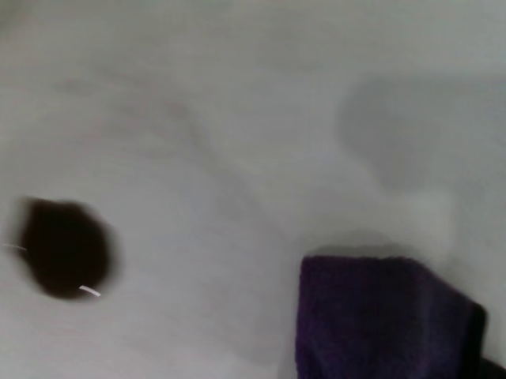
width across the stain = 48 millimetres
